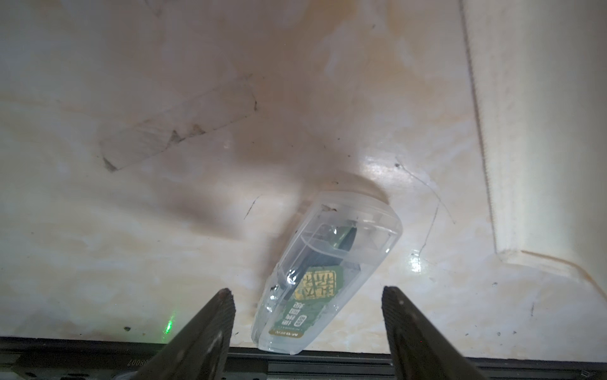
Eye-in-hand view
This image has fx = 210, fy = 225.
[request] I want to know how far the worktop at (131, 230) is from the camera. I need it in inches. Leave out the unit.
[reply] 4.2
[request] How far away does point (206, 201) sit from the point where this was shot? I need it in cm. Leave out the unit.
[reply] 9.8
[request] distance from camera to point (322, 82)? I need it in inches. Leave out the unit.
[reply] 2.9
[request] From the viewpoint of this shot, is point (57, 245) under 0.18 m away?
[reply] Yes.
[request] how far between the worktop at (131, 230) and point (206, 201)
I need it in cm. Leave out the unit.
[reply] 4.4
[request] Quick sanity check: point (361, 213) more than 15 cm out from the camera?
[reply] No.
